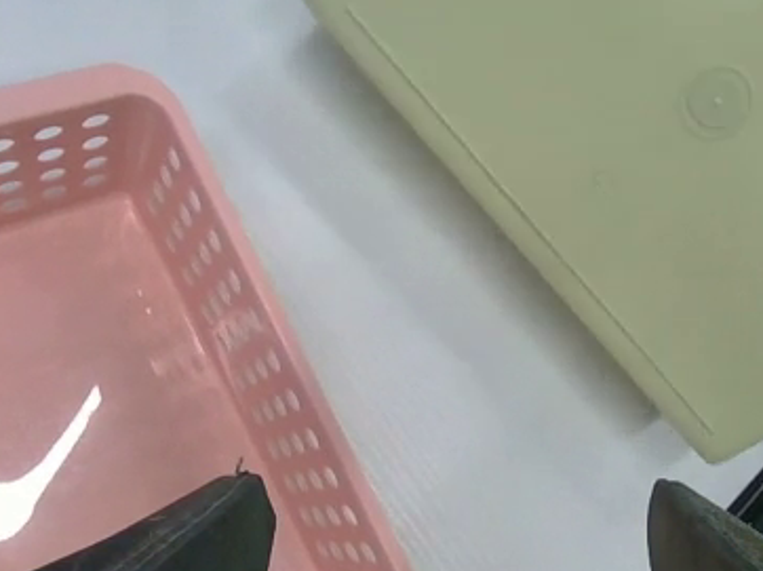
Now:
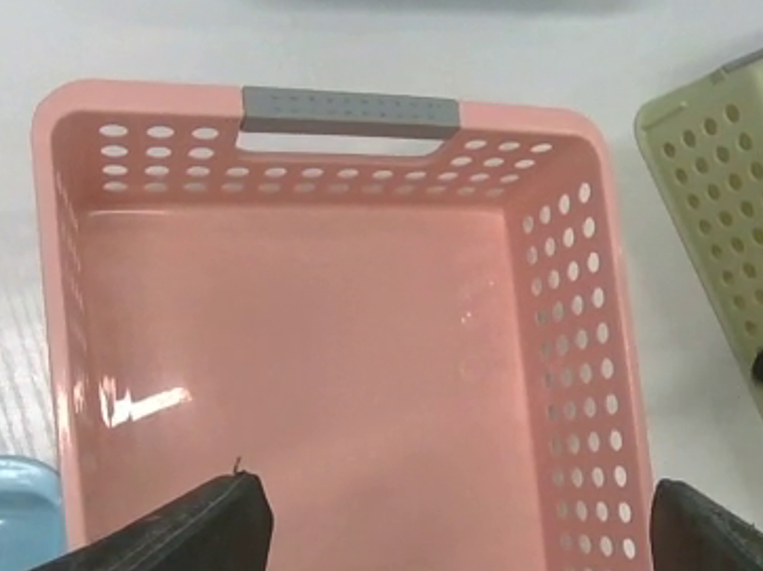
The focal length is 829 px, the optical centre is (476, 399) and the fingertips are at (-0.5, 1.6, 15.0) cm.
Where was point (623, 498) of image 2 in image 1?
[343, 501]
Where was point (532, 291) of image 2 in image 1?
[187, 282]
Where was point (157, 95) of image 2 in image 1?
out of view
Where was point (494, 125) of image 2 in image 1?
[6, 117]
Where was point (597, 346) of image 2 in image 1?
[257, 336]
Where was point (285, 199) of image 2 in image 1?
out of view
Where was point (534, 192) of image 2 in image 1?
[139, 168]
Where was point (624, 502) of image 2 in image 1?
[345, 505]
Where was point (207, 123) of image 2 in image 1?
out of view
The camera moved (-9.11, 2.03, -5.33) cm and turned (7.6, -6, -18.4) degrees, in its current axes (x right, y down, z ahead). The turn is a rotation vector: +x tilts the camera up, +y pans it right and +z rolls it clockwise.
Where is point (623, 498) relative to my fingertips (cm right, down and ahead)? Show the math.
In image 1: (343, 501)
Lens distortion: small
Without the rotation = (343, 501) rotated by (-7.6, 6, 18.4) degrees = (384, 577)
Disparity in x = 384 - 623 = -239 px
Pixels from centre = 384 - 476 = -92 px
Depth = (focal length × move right - pixels from centre × move ahead) / disparity = (829 × (-9.11) - (-92) × (-5.33)) / (-239) = (-7552.19 - 490.36) / (-239) = -8042.55 / (-239) = 33.7 cm
Right of the camera = (x - centre x) × depth / focal length = (623 - 476) × 33.7 / 829 = 6.0 cm
Down from the camera = (y - centre y) × depth / focal length = (498 - 399) × 33.7 / 829 = 4.0 cm
Offset = (right, down, depth) - fingertips = (6.0, 4.0, 33.7) - (-0.5, 1.6, 15.0) = (6.5, 2.4, 18.7) cm
Is that point where the fingertips would close? no
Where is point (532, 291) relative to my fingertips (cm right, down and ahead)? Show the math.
In image 1: (187, 282)
Lens distortion: small
Without the rotation = (187, 282) rotated by (-7.6, 6, 18.4) degrees = (316, 325)
Disparity in x = 316 - 532 = -216 px
Pixels from centre = 316 - 476 = -160 px
Depth = (focal length × move right - pixels from centre × move ahead) / disparity = (829 × (-9.11) - (-160) × (-5.33)) / (-216) = (-7552.19 - 852.8) / (-216) = -8404.99 / (-216) = 38.9 cm
Right of the camera = (x - centre x) × depth / focal length = (532 - 476) × 38.9 / 829 = 2.6 cm
Down from the camera = (y - centre y) × depth / focal length = (291 - 399) × 38.9 / 829 = -5.1 cm
Offset = (right, down, depth) - fingertips = (2.6, -5.1, 38.9) - (-0.5, 1.6, 15.0) = (3.1, -6.7, 23.9) cm
Is that point where the fingertips would close? no
